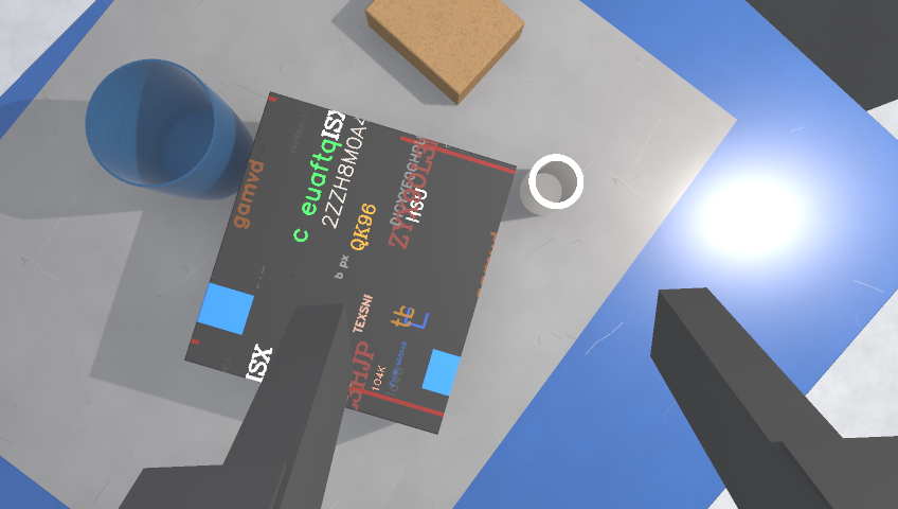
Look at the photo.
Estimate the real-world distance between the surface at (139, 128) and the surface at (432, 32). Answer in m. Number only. 0.182
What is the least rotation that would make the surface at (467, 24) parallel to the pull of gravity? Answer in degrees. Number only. 90
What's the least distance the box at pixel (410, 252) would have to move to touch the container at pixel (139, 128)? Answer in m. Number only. 0.013
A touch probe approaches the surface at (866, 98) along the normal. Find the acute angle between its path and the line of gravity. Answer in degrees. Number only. 90
